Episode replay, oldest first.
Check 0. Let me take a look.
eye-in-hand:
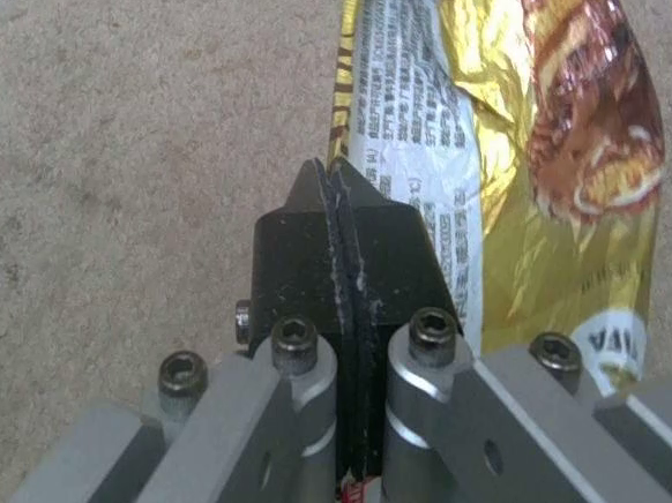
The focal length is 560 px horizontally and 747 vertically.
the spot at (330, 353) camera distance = 9.7 cm
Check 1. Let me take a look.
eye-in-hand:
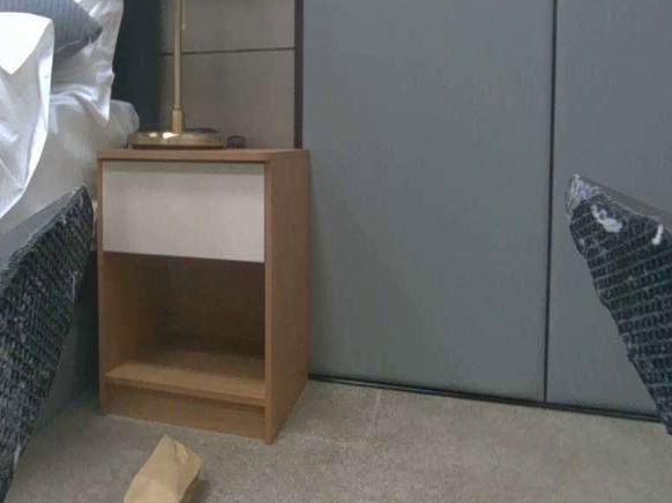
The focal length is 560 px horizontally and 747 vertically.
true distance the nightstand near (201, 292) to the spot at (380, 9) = 66.9 cm
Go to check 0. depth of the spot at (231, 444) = 7.3 cm
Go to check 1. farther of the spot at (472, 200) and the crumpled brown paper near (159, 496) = the spot at (472, 200)
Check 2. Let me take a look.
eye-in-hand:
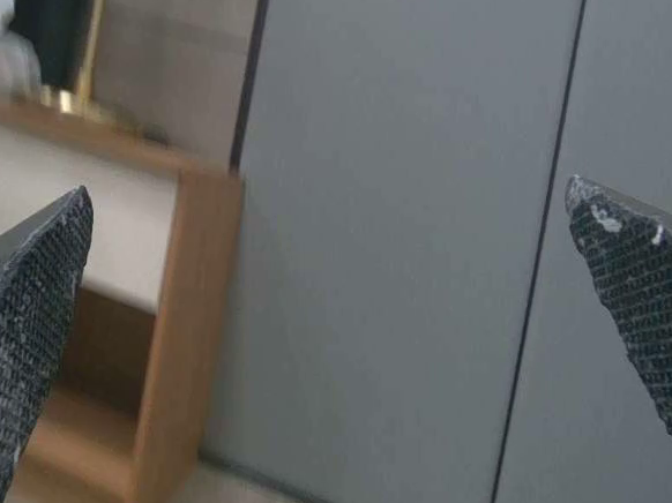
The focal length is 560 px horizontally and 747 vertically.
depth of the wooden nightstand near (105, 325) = 106.8 cm
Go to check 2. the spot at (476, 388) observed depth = 102.7 cm
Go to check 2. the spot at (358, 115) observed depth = 101.8 cm
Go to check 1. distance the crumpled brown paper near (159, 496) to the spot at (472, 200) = 79.6 cm
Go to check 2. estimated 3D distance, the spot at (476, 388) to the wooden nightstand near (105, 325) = 69.5 cm
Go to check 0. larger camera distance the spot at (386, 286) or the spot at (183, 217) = the spot at (183, 217)
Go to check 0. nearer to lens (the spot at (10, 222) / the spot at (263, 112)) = the spot at (10, 222)
